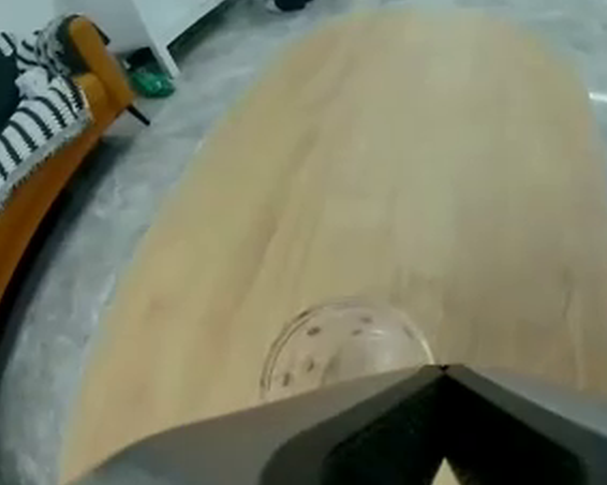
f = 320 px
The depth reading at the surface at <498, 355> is 20.5 cm.
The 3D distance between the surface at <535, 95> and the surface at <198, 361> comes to 46.7 cm.
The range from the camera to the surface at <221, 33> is 178.1 cm.
